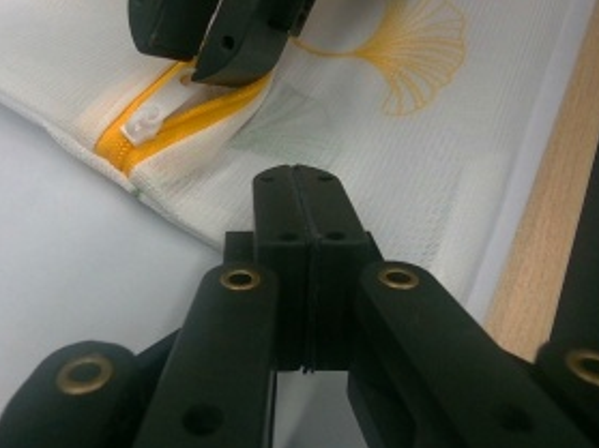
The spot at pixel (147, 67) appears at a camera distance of 12.5 cm.
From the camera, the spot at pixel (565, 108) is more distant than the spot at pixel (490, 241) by 5.5 cm.
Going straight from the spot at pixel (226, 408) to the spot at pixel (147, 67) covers 10.7 cm.
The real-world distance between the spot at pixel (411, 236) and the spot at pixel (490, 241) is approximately 2.0 cm.
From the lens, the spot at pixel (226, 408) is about 4.5 cm away.
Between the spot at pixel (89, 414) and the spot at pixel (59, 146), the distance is 9.7 cm.
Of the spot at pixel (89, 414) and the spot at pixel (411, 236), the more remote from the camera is the spot at pixel (411, 236).
